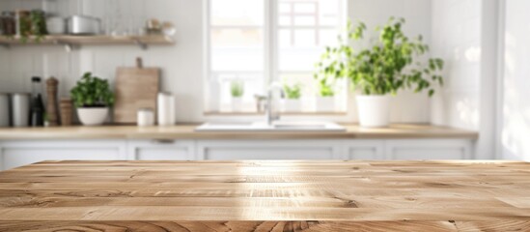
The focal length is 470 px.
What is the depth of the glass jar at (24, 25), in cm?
307.4
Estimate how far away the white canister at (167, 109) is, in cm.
319.5
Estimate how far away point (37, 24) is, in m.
3.070
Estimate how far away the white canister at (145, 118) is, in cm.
315.4
